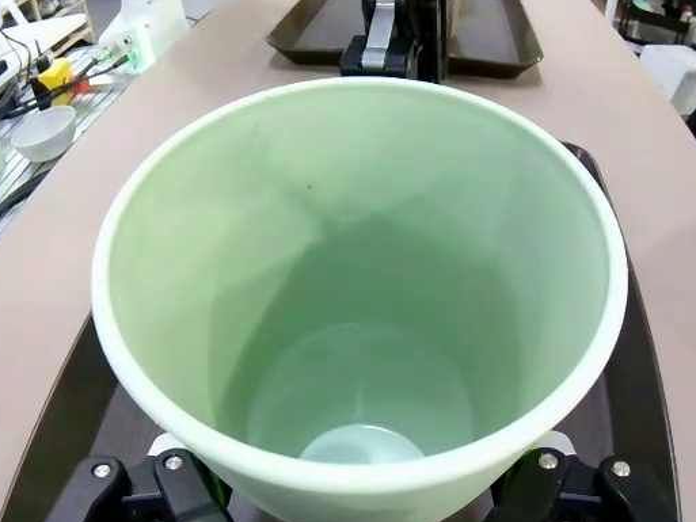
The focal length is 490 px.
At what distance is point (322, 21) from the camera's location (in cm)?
56.1

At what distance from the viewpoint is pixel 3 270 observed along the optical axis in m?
0.300

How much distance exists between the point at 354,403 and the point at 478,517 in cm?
7.5

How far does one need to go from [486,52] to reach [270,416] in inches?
18.01

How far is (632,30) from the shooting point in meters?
2.353

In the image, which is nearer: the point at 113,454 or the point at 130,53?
the point at 113,454

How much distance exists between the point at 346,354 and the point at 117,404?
13.0 centimetres

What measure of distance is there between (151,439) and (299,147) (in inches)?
6.27

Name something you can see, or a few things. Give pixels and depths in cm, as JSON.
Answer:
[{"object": "tumbler", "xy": [362, 319], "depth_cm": 17.6}]

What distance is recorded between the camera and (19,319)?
27.0 cm

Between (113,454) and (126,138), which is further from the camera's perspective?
(126,138)

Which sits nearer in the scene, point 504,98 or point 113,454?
point 113,454

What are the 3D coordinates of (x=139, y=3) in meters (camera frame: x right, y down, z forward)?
(-0.369, -0.449, 0.728)

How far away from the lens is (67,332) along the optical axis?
26.3 cm

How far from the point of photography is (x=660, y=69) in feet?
6.358

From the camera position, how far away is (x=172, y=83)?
1.549ft

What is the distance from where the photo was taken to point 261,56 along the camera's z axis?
500mm

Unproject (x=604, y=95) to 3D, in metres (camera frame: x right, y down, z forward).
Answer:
(0.255, -0.164, 0.425)
